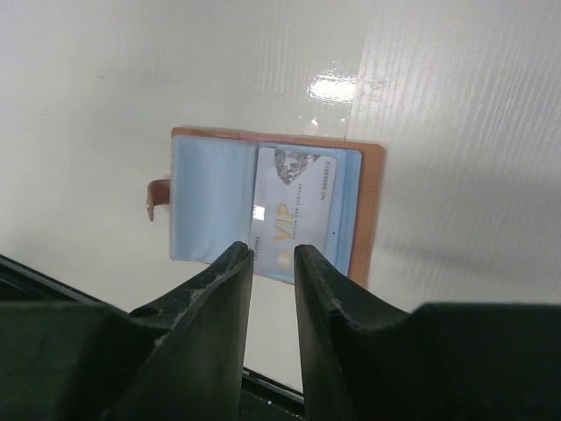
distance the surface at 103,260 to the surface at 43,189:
96 millimetres
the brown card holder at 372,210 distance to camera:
221 millimetres
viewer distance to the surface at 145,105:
271 millimetres
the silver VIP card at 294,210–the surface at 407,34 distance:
128 millimetres
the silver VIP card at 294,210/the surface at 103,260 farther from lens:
the surface at 103,260
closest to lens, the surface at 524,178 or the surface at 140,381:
the surface at 140,381
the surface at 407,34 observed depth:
199 millimetres
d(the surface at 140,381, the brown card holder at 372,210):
197 millimetres
